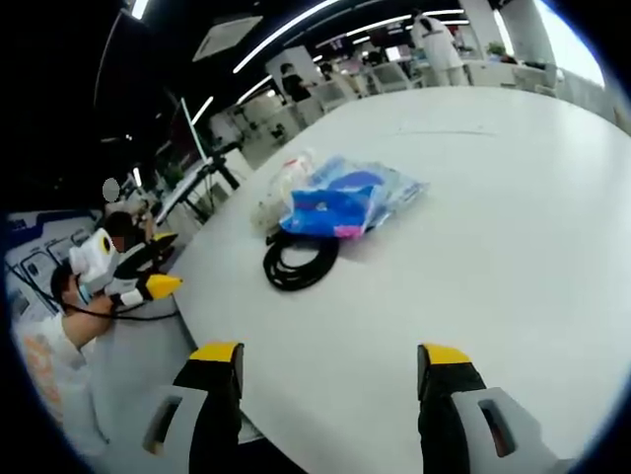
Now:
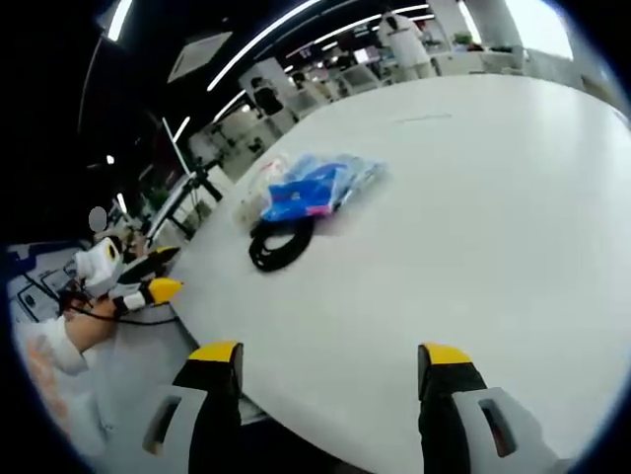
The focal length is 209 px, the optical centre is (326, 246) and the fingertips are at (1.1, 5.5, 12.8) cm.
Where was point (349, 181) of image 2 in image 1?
[384, 199]
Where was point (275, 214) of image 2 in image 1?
[297, 224]
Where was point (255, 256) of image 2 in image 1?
[270, 269]
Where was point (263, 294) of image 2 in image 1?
[274, 308]
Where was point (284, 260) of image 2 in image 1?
[303, 281]
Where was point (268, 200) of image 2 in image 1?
[290, 207]
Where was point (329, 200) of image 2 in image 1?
[362, 223]
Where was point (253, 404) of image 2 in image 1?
[251, 425]
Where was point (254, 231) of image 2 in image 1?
[271, 238]
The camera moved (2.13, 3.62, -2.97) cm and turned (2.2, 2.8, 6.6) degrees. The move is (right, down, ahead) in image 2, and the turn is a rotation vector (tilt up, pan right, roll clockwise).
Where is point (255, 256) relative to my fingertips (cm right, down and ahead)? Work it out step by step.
Same point in image 1: (270, 269)
Lens distortion: small
With the camera's turn undone = (270, 269) rotated by (-2.2, -2.8, -6.6) degrees = (262, 285)
Parallax in y = 285 - 256 = 29 px
Pixels from centre = 285 - 246 = 39 px
Depth = (focal length * move down - pixels from centre * move ahead) / parallax = (209 * 3.62 - 39 * (-2.97)) / 29 = (756.58 - (-115.83)) / 29 = 872.41 / 29 = 30.1 cm
Right of the camera ~ -10.6 cm
Down from the camera ~ 1.4 cm
From the fingertips = (right, down, depth) - fingertips = (-10.6, 1.4, 30.1) - (1.1, 5.5, 12.8) = (-11.7, -4.1, 17.3) cm
Between the fingers? no
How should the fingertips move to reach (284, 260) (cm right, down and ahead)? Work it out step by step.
Same point in image 1: (303, 281)
Lens distortion: small
With the camera's turn undone = (303, 281) rotated by (-2.2, -2.8, -6.6) degrees = (297, 293)
Parallax in y = 293 - 260 = 33 px
Pixels from centre = 293 - 246 = 47 px
Depth = (focal length * move down - pixels from centre * move ahead) / parallax = (209 * 3.62 - 47 * (-2.97)) / 33 = (756.58 - (-139.59)) / 33 = 896.17 / 33 = 27.2 cm
Right of the camera = (x - centre x) * depth / focal length = (284 - 326) * 27.2 / 209 = -5.5 cm
Down from the camera = (y - centre y) * depth / focal length = (260 - 246) * 27.2 / 209 = 1.8 cm
From the fingertips = (right, down, depth) - fingertips = (-5.5, 1.8, 27.2) - (1.1, 5.5, 12.8) = (-6.6, -3.7, 14.4) cm
Between the fingers? no
